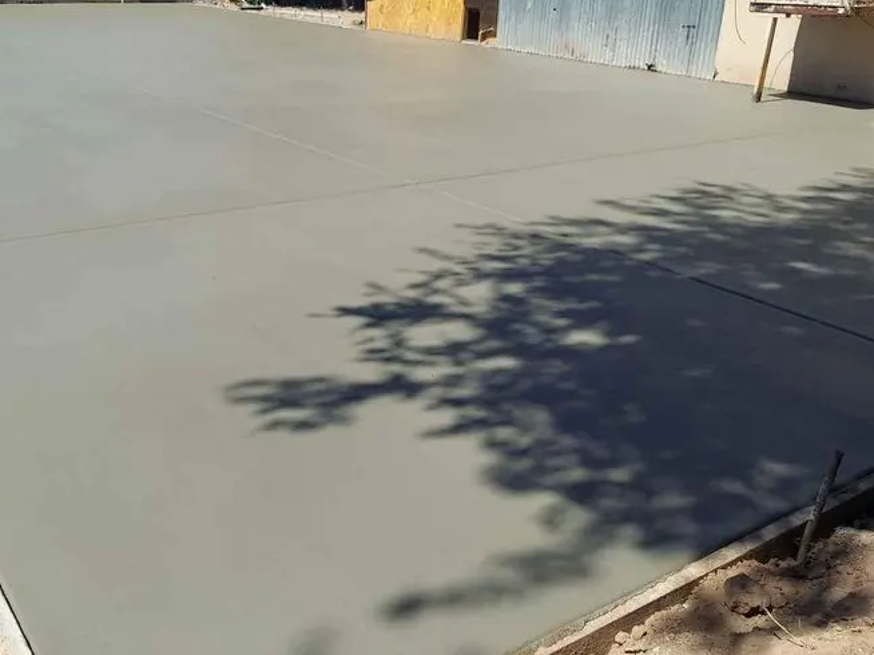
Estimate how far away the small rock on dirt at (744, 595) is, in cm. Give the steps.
Endpoints: (724, 596), (769, 596)
Actual span ≈ 11.0 cm
Span in the image = 769 − 724 = 45 px
Focal length ≈ 950 px
Distance = focal length × actual span ÷ span in the image = 950 × 11.0 ÷ 45 = 232.2 cm
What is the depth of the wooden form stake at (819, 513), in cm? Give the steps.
Endpoints: (840, 449), (797, 563)
Actual span ≈ 31.9 cm
Span in the image = √((840 − 797)² + (563 − 449)²) = 122 px
Distance = focal length × actual span ÷ span in the image = 950 × 31.9 ÷ 122 = 248.4 cm
